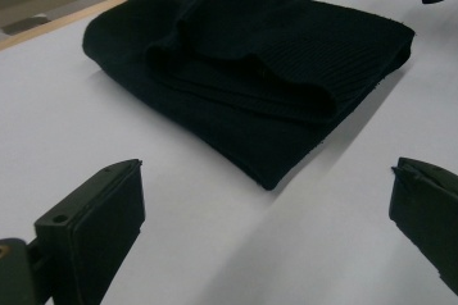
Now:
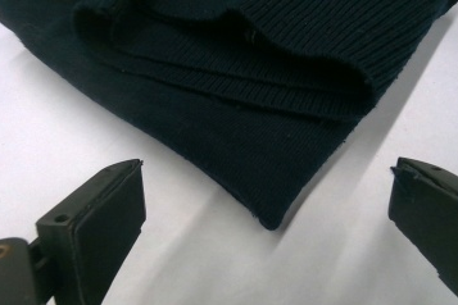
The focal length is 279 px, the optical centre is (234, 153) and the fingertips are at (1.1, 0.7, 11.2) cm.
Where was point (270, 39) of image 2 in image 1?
[274, 73]
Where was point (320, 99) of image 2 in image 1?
[305, 111]
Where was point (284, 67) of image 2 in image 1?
[282, 91]
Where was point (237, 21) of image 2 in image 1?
[254, 61]
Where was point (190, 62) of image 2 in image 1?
[220, 85]
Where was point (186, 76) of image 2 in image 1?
[217, 93]
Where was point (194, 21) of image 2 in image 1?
[224, 59]
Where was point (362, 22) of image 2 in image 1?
[332, 65]
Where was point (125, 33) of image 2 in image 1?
[177, 63]
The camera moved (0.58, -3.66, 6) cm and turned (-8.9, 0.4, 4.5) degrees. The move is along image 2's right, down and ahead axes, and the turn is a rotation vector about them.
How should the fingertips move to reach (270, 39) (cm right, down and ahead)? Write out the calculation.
Match in image 1: (274, 73)
Lens distortion: small, but there's too little parallax to triangulate reliably
Depth by eye: about 12.9 cm
Right of the camera = (x - centre x) * depth / focal length = (270 - 234) * 12.9 / 279 = 1.7 cm
Down from the camera = (y - centre y) * depth / focal length = (39 - 153) * 12.9 / 279 = -5.3 cm
Offset = (right, down, depth) - fingertips = (1.7, -5.3, 12.9) - (1.1, 0.7, 11.2) = (0.6, -6.0, 1.7) cm
Between the fingers? no
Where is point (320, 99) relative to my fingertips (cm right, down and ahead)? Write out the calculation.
Match in image 1: (305, 111)
Lens distortion: small
Without the rotation = (305, 111) rotated by (8.9, -0.4, -4.5) degrees = (300, 60)
Disparity in y = 60 - 99 = -39 px
Pixels from centre = 60 - 153 = -93 px
Depth = (focal length * move down - pixels from centre * move ahead) / disparity = (279 * (-3.66) - (-93) * 6) / (-39) = (-1021.14 - (-558)) / (-39) = -463.14 / (-39) = 11.9 cm
Right of the camera = (x - centre x) * depth / focal length = (320 - 234) * 11.9 / 279 = 3.7 cm
Down from the camera = (y - centre y) * depth / focal length = (99 - 153) * 11.9 / 279 = -2.3 cm
Offset = (right, down, depth) - fingertips = (3.7, -2.3, 11.9) - (1.1, 0.7, 11.2) = (2.6, -3.0, 0.7) cm
Between the fingers? no
